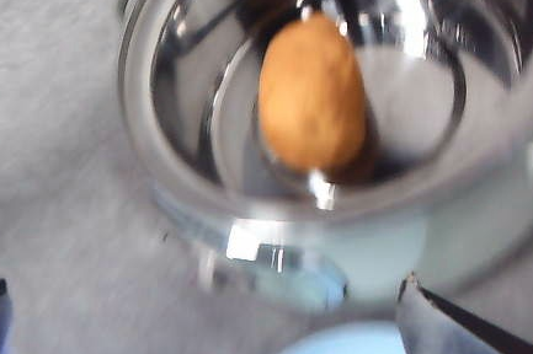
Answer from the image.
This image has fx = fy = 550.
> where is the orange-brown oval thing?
inside the shiny round container
> How far sideways must you move the gripper to be aligned with the orange-brown potato at pixel (310, 97) in mm?
57 to the right
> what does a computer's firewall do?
filters network traffic
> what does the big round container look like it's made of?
shiny metal
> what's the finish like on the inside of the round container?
smooth and reflective
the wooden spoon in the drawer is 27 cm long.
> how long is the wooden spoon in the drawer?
the wooden spoon is 27 cm long.
